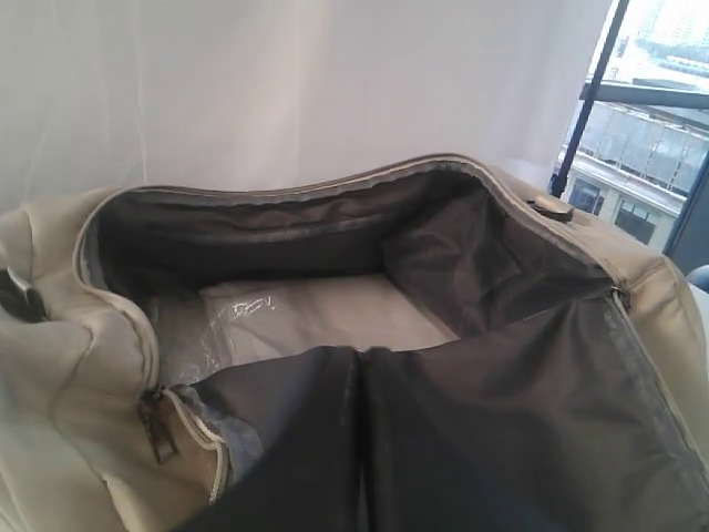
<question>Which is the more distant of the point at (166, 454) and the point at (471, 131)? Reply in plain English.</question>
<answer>Of the pair the point at (166, 454) and the point at (471, 131), the one farther out is the point at (471, 131).</answer>
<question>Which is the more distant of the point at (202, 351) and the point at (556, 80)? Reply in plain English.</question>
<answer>Of the pair the point at (202, 351) and the point at (556, 80), the one farther out is the point at (556, 80).</answer>
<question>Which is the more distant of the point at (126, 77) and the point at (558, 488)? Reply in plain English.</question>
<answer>Of the pair the point at (126, 77) and the point at (558, 488), the one farther out is the point at (126, 77).</answer>
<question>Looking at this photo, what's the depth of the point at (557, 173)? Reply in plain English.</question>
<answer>The point at (557, 173) sits 1204mm from the camera.</answer>
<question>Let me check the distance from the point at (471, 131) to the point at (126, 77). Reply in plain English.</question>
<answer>The straight-line distance between the point at (471, 131) and the point at (126, 77) is 552mm.</answer>
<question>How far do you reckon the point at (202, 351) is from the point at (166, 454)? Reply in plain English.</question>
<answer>The distance separating the point at (202, 351) and the point at (166, 454) is roughly 143mm.</answer>
